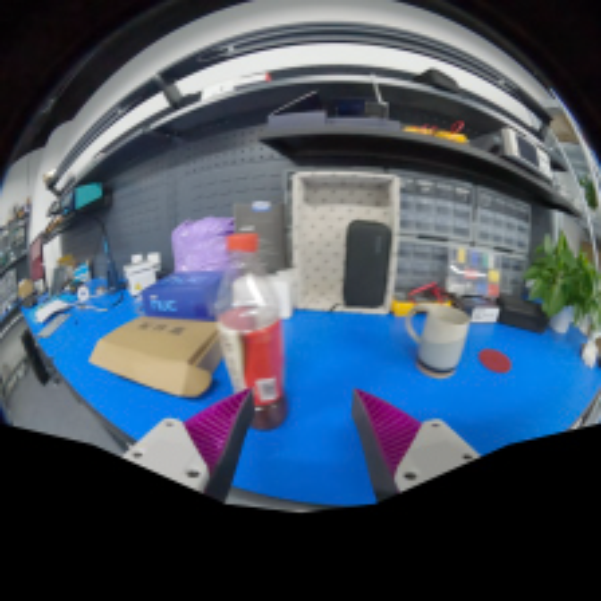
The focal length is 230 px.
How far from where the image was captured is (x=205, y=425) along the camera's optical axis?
0.312 feet

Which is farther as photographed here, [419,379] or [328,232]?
[328,232]

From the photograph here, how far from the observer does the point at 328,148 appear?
1.898 ft

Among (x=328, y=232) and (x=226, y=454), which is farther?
(x=328, y=232)

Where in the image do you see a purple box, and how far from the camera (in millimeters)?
(194, 250), 628 millimeters

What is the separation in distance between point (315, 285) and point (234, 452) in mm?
592

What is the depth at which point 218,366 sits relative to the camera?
1.262 ft

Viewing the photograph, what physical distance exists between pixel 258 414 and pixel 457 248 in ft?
2.04

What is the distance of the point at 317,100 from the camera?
46.3cm

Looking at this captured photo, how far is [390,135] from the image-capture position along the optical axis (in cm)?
38.3

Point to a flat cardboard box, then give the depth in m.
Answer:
(156, 355), 0.295 m

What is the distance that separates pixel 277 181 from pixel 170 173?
521 millimetres

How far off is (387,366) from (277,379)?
22.3cm

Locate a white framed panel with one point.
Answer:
(342, 242)

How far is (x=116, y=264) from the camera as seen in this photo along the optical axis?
1.05m

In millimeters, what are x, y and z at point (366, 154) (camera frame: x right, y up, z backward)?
(201, 455, -613)

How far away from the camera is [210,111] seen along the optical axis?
56.9cm

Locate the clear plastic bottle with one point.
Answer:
(250, 328)

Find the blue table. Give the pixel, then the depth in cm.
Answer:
[336, 363], 39.8 cm

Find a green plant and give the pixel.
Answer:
(564, 277)

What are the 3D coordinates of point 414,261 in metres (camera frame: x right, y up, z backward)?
(0.320, 0.107, -0.607)

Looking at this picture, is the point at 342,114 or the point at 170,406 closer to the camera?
the point at 170,406

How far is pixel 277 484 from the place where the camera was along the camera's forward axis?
18.6 cm
